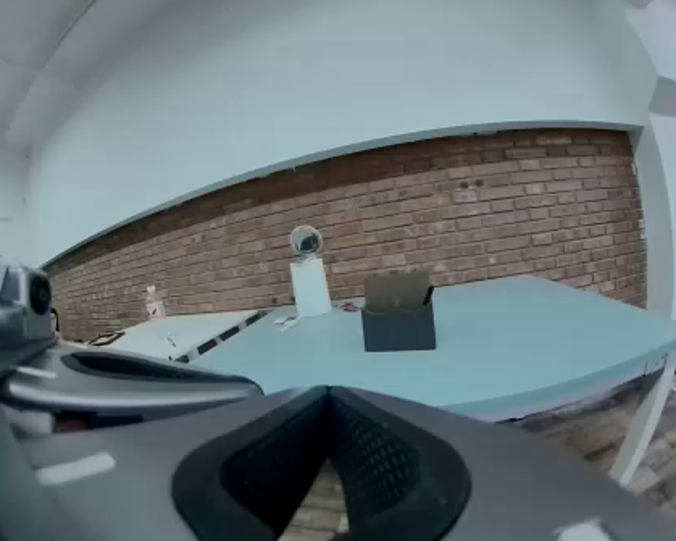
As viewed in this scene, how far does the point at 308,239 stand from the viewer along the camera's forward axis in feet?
3.262

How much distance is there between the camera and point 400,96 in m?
0.862

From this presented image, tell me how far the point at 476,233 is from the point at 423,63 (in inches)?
30.24

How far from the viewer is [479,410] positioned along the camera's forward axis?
0.303 meters

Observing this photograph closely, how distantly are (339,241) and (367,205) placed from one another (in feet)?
0.660

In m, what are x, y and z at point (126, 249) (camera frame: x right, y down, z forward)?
(-1.478, -0.149, 1.374)

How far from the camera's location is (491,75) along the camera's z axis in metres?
0.781

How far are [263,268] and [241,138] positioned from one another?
0.636m

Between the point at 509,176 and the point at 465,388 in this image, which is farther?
the point at 509,176

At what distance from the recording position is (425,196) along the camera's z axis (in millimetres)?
1011

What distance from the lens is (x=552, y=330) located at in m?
0.430

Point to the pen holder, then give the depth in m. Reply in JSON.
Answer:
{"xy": [399, 317], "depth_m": 0.504}

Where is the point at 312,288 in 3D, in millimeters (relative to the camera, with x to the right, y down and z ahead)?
(-96, 66, 900)

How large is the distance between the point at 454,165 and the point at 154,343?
1.462m

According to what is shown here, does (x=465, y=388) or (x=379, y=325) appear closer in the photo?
(x=465, y=388)

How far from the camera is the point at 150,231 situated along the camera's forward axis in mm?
1309

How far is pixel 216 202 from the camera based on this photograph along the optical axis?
1195 mm
